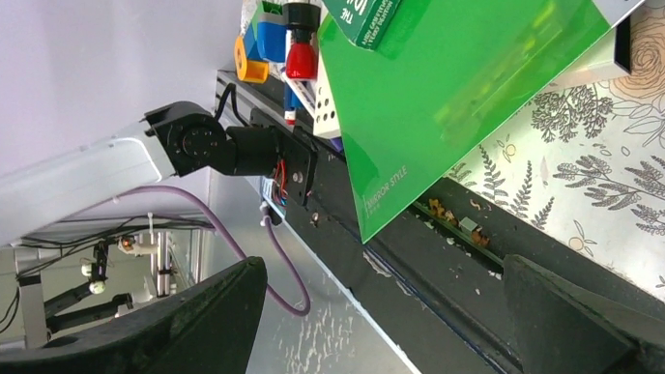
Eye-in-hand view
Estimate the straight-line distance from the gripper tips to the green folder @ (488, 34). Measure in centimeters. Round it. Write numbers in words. eighteen centimetres
